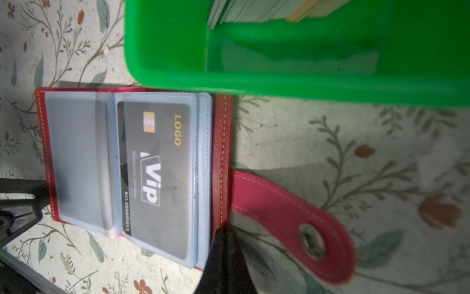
remaining TCP advance to the black Vip credit card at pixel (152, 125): 0.027 metres
Cam-frame gripper up/down to face the green tray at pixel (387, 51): up
the black Vip credit card left/right from fingers: 0.041 metres to the left
jaw tips to the green tray forward along the gripper's pointing direction: 0.009 metres
the green tray left-right relation to gripper: right
